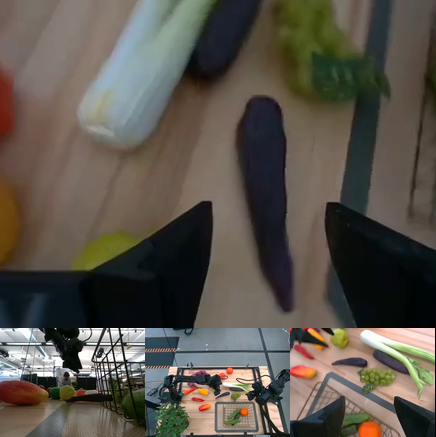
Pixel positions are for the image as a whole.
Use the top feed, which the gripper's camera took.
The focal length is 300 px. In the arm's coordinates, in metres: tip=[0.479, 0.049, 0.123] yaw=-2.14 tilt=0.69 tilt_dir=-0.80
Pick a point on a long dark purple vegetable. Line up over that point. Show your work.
Long dark purple vegetable: pixel (263, 182)
Going straight down, the gripper lands at: (231, 241)
Gap right in the image ~ 0.020 m
Gap up in the image ~ 0.041 m
Image right, in the arm's axes = (cos(yaw), sin(yaw)) = (cos(-2.14), sin(-2.14)) = (-0.539, -0.842)
Image up, in the arm's axes = (-sin(yaw), cos(yaw)) = (0.842, -0.539)
Move = gap right * image right + gap up * image up = 0.020 * (-0.539, -0.842) + 0.041 * (0.842, -0.539) = (0.024, -0.039) m
Goal = tip + move = (0.479, 0.049) + (0.024, -0.039) = (0.503, 0.010) m
Distance to move = sqrt(0.024**2 + (-0.039)**2) = 0.046 m
Lined up already (within 0.02 m)? 0.046 >= 0.02, so no
